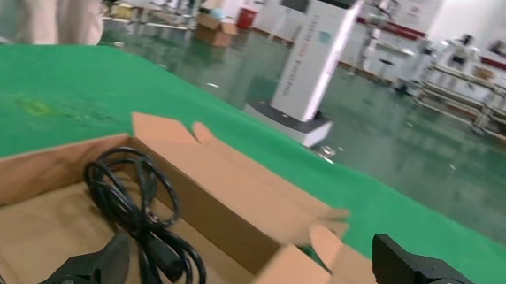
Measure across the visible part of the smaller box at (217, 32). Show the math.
True size ≈ 61.7 cm
Endpoints: (197, 25), (232, 38)
Size in pixels = √((232 - 197)² + (38 - 25)²) = 37 px
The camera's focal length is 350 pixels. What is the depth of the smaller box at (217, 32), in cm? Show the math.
Depth = focal length × true size / size in pixels = 350 × 61.7 / 37 = 583.6 cm
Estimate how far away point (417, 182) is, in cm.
295.2
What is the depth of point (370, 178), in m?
0.69
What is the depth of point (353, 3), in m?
2.27
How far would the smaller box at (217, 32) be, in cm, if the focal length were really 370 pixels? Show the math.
Depth = focal length × true size / size in pixels = 370 × 61.7 / 37 = 617.0 cm
